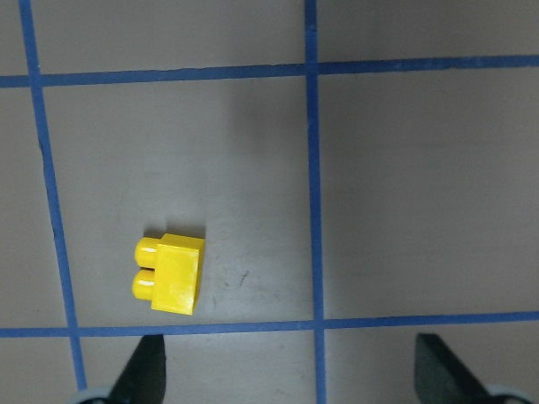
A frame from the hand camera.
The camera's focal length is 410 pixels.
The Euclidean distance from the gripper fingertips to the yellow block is 8.2 inches.
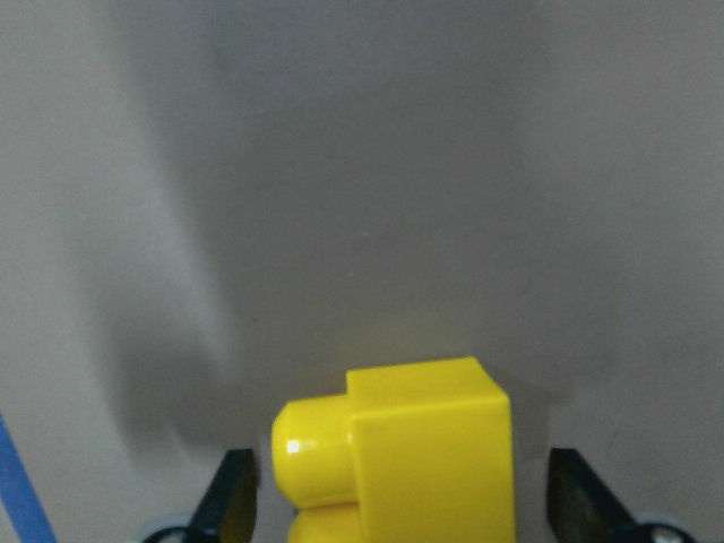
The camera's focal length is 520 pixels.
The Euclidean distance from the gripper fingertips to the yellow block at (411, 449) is 1.6 inches.
